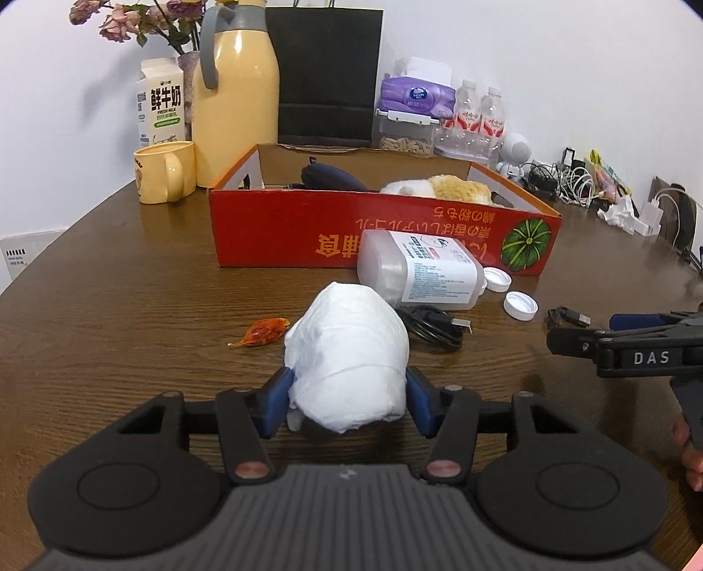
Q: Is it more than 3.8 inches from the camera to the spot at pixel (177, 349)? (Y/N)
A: Y
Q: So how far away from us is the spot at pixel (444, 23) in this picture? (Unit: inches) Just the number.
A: 20.4
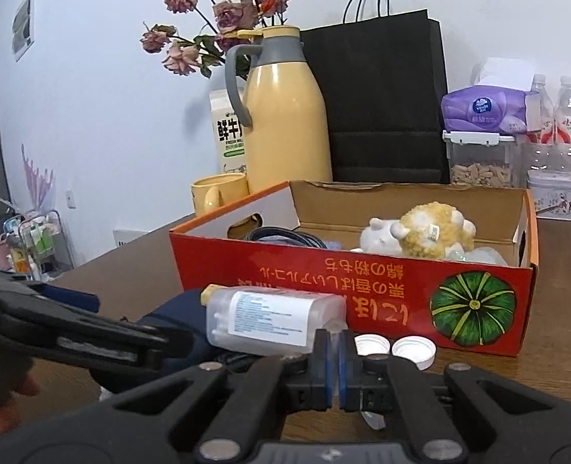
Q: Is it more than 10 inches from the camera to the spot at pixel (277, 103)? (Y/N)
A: Y
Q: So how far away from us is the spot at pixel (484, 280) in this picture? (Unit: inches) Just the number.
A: 8.4
